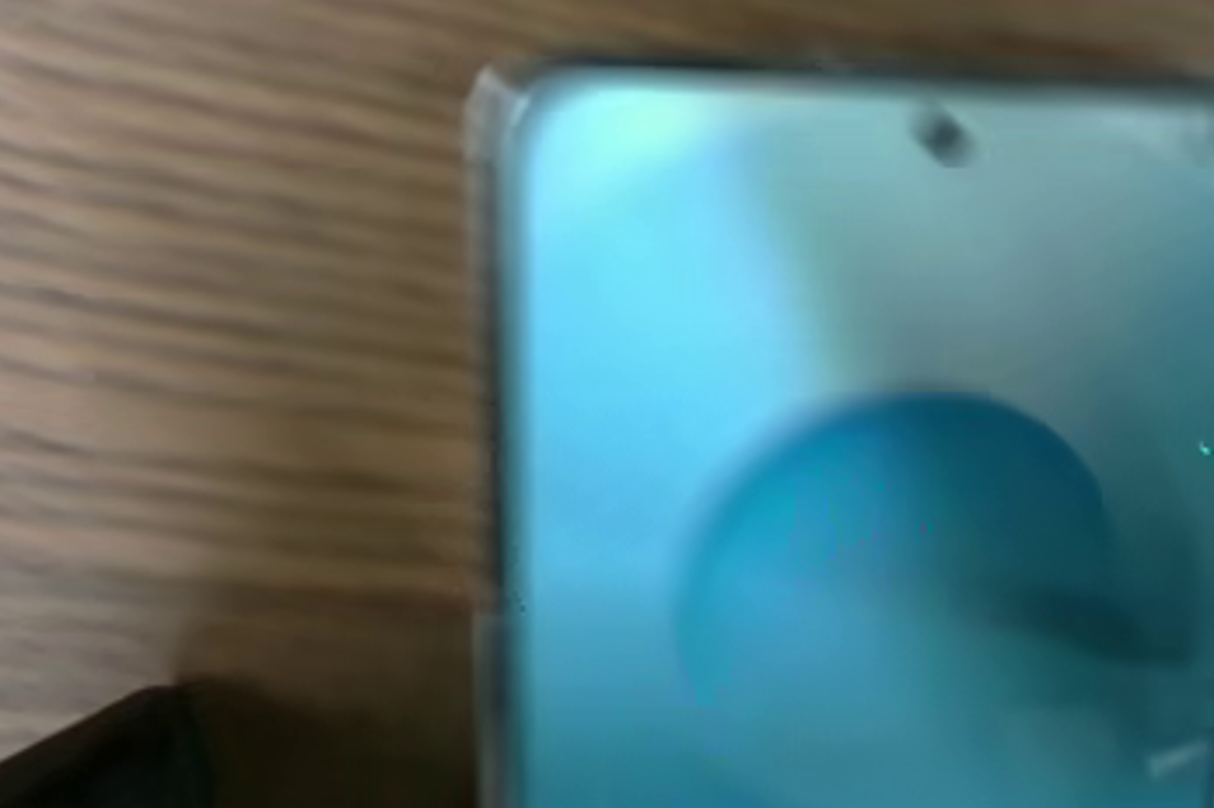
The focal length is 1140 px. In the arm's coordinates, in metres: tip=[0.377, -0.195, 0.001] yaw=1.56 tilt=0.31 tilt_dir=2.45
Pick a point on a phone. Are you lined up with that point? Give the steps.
Phone: at (911, 313)
Going straight down, the gripper lands at: (751, 739)
Gap right in the image: about 0.013 m
Gap up in the image: about 0.037 m
Image right, in the arm's axes = (cos(yaw), sin(yaw)) = (cos(1.56), sin(1.56)) = (0.011, 1.000)
Image up, in the arm's axes = (-sin(yaw), cos(yaw)) = (-1.000, 0.011)
Move = gap right * image right + gap up * image up = 0.013 * (0.011, 1.000) + 0.037 * (-1.000, 0.011) = (-0.037, 0.013) m
Goal = tip + move = (0.377, -0.195) + (-0.037, 0.013) = (0.340, -0.182) m
Distance to move = sqrt((-0.037)^2 + 0.013^2) = 0.039 m
Lined up (within 0.02 m)? 0.039 >= 0.02, so no
